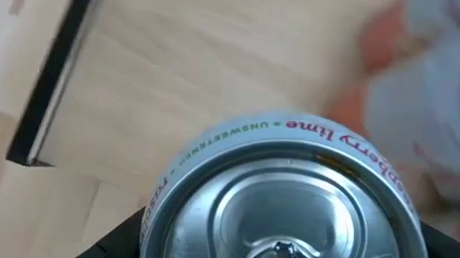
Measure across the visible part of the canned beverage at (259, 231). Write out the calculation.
Physical span ≈ 5.8 cm
Edges: (141, 231), (420, 233)
Span in the image = √((420 - 141)² + (233 - 231)²) = 279 px
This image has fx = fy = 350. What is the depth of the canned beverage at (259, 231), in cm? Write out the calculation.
Distance from the camera = focal length × physical span / span in the image = 350 × 5.8 / 279 = 7.3 cm
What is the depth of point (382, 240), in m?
0.072
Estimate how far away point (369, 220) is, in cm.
7.2
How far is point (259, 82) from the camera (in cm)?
25.1
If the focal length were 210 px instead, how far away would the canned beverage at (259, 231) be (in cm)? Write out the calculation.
Distance from the camera = focal length × physical span / span in the image = 210 × 5.8 / 279 = 4.4 cm
